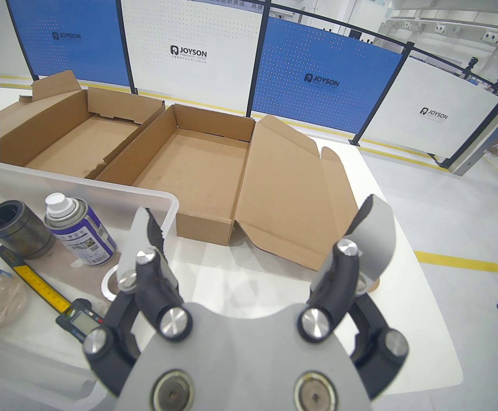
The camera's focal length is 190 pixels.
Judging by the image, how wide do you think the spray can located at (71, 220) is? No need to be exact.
Somewhere near 0.04 meters.

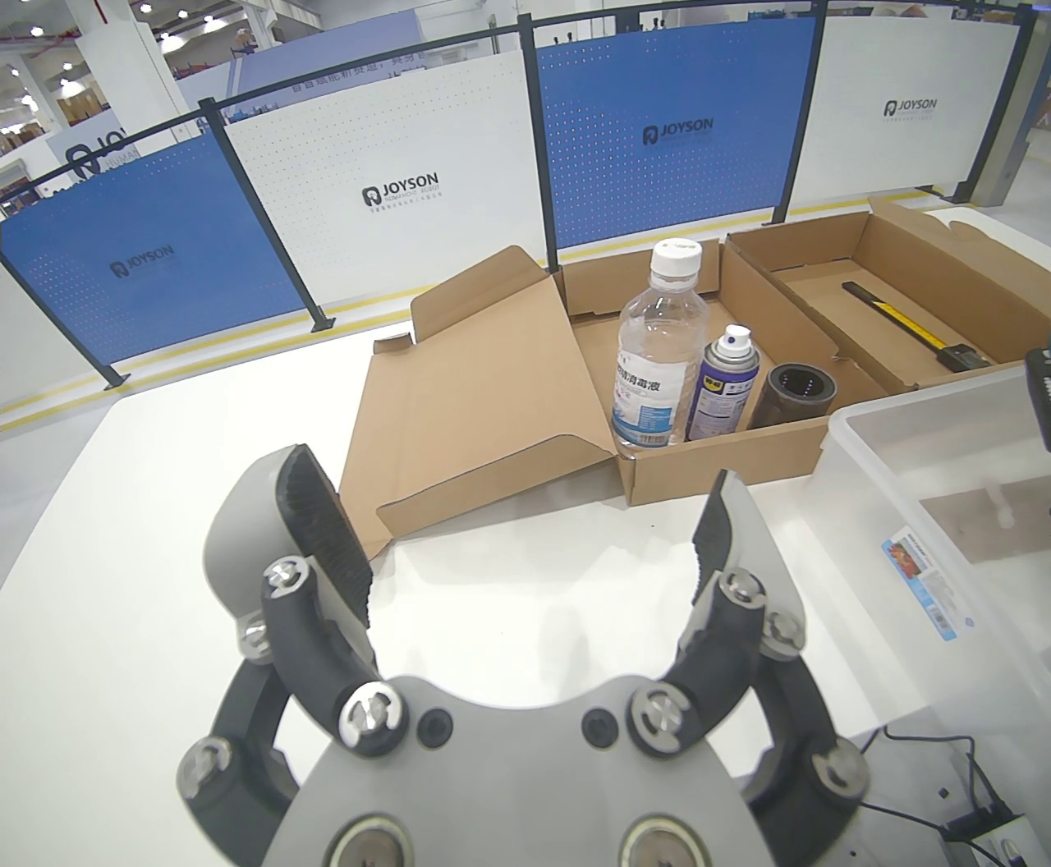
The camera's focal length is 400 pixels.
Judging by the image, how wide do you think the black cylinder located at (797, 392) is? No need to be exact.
Somewhere near 0.06 meters.

